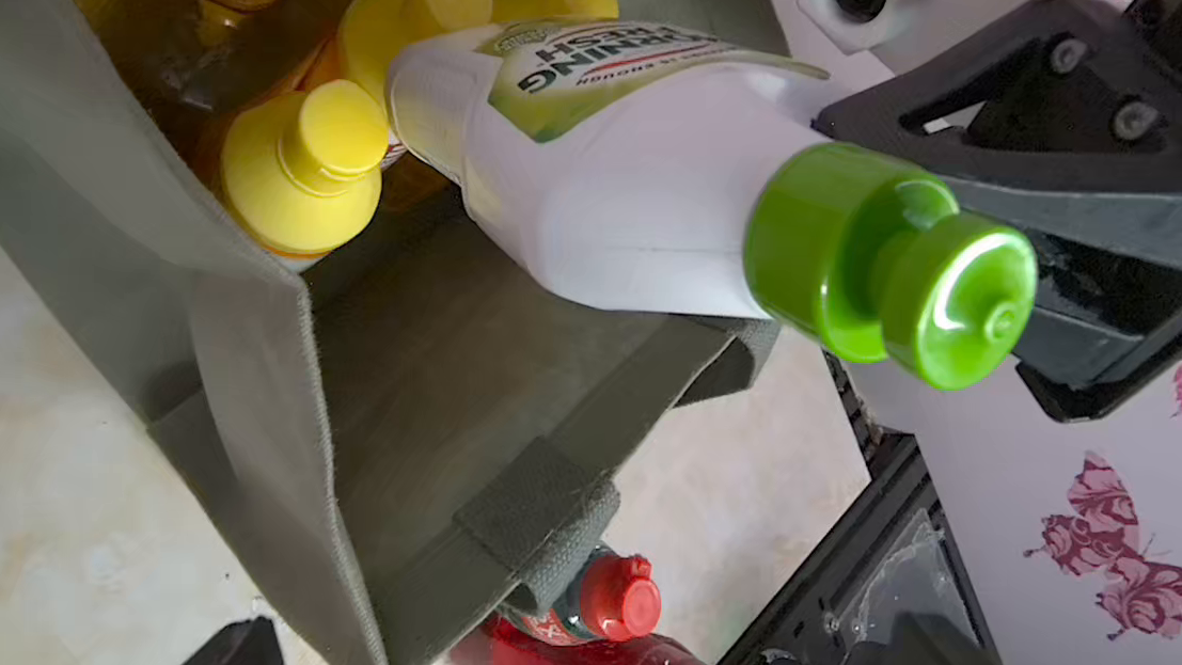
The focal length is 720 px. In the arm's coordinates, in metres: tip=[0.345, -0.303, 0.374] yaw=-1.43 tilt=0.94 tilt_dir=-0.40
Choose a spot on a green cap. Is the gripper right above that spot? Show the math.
Green cap: at (886, 272)
Going straight down, the gripper lands at: (345, 587)
Error right in the image ≈ 0.035 m
Error up in the image ≈ 0.050 m
Image right, in the arm's axes = (cos(yaw), sin(yaw)) = (cos(-1.43), sin(-1.43)) = (0.140, -0.990)
Image up, in the arm's axes = (-sin(yaw), cos(yaw)) = (0.990, 0.140)
Move = error right * image right + error up * image up = 0.035 * (0.140, -0.990) + 0.050 * (0.990, 0.140) = (0.054, -0.028) m
New position = tip + move = (0.345, -0.303) + (0.054, -0.028) = (0.399, -0.331) m
Distance to move = sqrt(0.054^2 + (-0.028)^2) = 0.061 m
Lined up (within 0.02 m)? 0.061 >= 0.02, so no
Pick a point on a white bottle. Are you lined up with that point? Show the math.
White bottle: at (645, 170)
Going straight down, the gripper lands at: (345, 587)
Error right in the image ≈ 0.022 m
Error up in the image ≈ 0.075 m
Image right, in the arm's axes = (cos(yaw), sin(yaw)) = (cos(-1.43), sin(-1.43)) = (0.140, -0.990)
Image up, in the arm's axes = (-sin(yaw), cos(yaw)) = (0.990, 0.140)
Move = error right * image right + error up * image up = 0.022 * (0.140, -0.990) + 0.075 * (0.990, 0.140) = (0.077, -0.011) m
New position = tip + move = (0.345, -0.303) + (0.077, -0.011) = (0.422, -0.314) m
Distance to move = sqrt(0.077^2 + (-0.011)^2) = 0.078 m
Lined up (within 0.02 m)? 0.078 >= 0.02, so no
